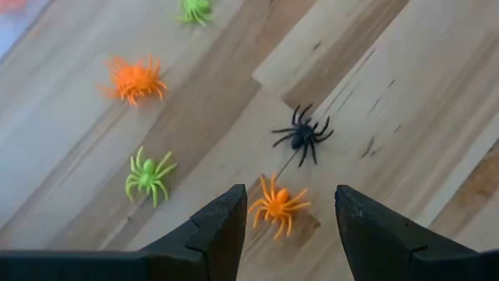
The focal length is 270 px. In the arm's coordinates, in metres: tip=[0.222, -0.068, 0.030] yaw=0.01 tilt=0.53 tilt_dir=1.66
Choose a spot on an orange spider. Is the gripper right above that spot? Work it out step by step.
Orange spider: at (278, 205)
Spot straight below the gripper: (291, 199)
Error right in the picture ≈ -0.007 m
Error up in the picture ≈ -0.003 m
Picture right, in the arm's axes = (cos(yaw), sin(yaw)) = (cos(0.01), sin(0.01)) = (1.000, 0.010)
Picture up, in the arm's axes = (-sin(yaw), cos(yaw)) = (-0.010, 1.000)
Move = error right × picture right + error up × picture up = -0.007 × (1.000, 0.010) + (-0.003) × (-0.010, 1.000) = (-0.007, -0.003) m
New position = tip + move = (0.222, -0.068) + (-0.007, -0.003) = (0.215, -0.071) m
Length of the move = √((-0.007)² + (-0.003)²) = 0.008 m
Lined up (within 0.02 m)? 0.008 < 0.02, so yes
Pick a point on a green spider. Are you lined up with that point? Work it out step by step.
Green spider: at (148, 176)
Spot straight below the gripper: (291, 199)
Error right in the picture ≈ -0.084 m
Error up in the picture ≈ 0.014 m
Picture right, in the arm's axes = (cos(yaw), sin(yaw)) = (cos(0.01), sin(0.01)) = (1.000, 0.010)
Picture up, in the arm's axes = (-sin(yaw), cos(yaw)) = (-0.010, 1.000)
Move = error right × picture right + error up × picture up = -0.084 × (1.000, 0.010) + 0.014 × (-0.010, 1.000) = (-0.084, 0.013) m
New position = tip + move = (0.222, -0.068) + (-0.084, 0.013) = (0.138, -0.055) m
Length of the move = √((-0.084)² + 0.013²) = 0.085 m
Lined up (within 0.02 m)? 0.085 ≥ 0.02, so no
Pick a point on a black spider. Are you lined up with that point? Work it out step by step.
Black spider: at (302, 136)
Spot straight below the gripper: (291, 199)
Error right in the picture ≈ 0.007 m
Error up in the picture ≈ 0.036 m
Picture right, in the arm's axes = (cos(yaw), sin(yaw)) = (cos(0.01), sin(0.01)) = (1.000, 0.010)
Picture up, in the arm's axes = (-sin(yaw), cos(yaw)) = (-0.010, 1.000)
Move = error right × picture right + error up × picture up = 0.007 × (1.000, 0.010) + 0.036 × (-0.010, 1.000) = (0.007, 0.036) m
New position = tip + move = (0.222, -0.068) + (0.007, 0.036) = (0.229, -0.032) m
Length of the move = √(0.007² + 0.036²) = 0.037 m
Lined up (within 0.02 m)? 0.037 ≥ 0.02, so no
